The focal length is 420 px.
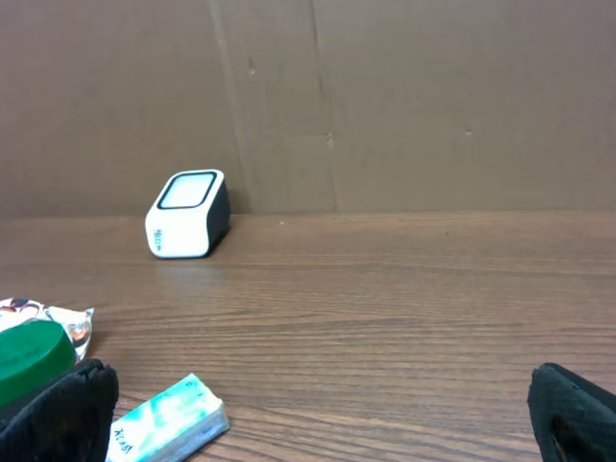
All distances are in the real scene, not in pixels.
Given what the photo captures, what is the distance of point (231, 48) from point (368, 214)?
1.014ft

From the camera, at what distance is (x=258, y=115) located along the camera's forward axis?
0.63 meters

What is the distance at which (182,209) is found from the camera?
573 millimetres

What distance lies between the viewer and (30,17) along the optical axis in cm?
68.1

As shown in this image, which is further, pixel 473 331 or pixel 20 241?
pixel 20 241

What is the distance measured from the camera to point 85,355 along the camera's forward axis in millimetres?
420

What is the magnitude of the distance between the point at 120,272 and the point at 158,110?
27.0 centimetres

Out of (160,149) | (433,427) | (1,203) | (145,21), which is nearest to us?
(433,427)

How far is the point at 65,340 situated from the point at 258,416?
0.15m

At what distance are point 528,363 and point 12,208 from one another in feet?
3.23

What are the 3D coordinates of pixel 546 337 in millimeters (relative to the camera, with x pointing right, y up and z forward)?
(205, -91, 346)

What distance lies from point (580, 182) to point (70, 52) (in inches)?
31.02

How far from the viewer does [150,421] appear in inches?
11.72

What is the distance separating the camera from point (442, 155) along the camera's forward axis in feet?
1.88

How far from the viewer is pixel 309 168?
0.64 meters

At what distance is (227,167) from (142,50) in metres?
0.21

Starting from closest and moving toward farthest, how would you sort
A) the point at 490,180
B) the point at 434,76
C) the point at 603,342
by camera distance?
the point at 603,342 → the point at 434,76 → the point at 490,180

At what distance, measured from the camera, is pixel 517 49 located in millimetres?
491

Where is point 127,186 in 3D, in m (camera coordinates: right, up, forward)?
(-0.323, 0.080, 0.769)

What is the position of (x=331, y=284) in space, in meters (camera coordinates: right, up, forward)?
(0.027, -0.060, 0.472)

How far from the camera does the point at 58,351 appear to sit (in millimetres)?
300

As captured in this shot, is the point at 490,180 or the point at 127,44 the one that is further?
the point at 127,44
